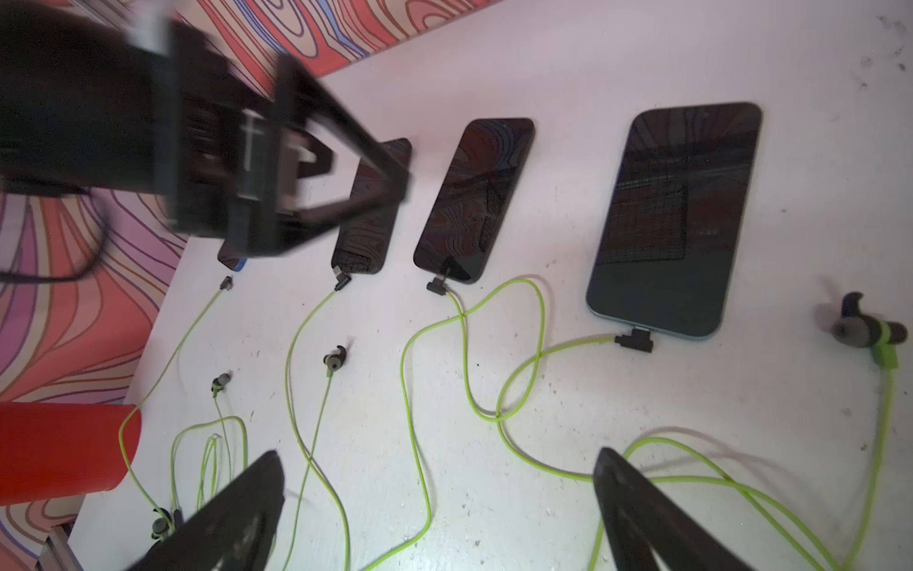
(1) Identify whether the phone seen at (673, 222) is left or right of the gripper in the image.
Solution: right
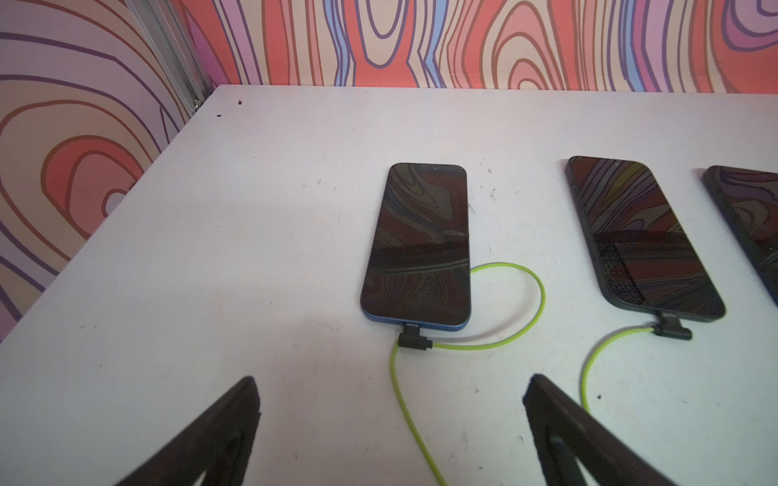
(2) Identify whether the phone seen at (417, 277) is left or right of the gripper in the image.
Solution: right
